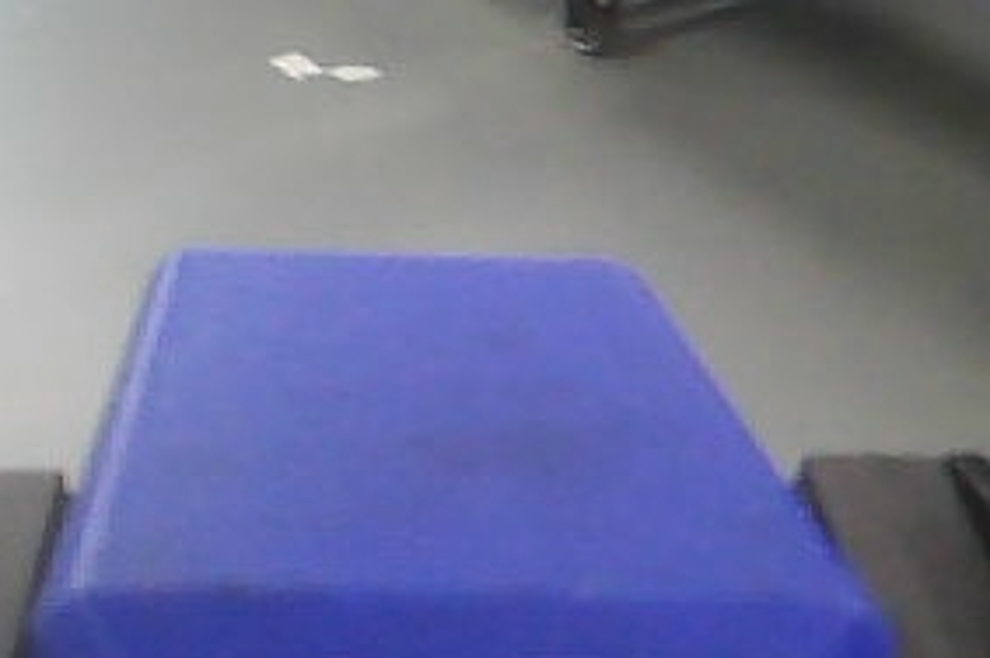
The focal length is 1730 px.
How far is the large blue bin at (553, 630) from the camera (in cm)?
8.8
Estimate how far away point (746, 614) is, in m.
0.088
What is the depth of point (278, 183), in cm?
204.0
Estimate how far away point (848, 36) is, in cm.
247.2
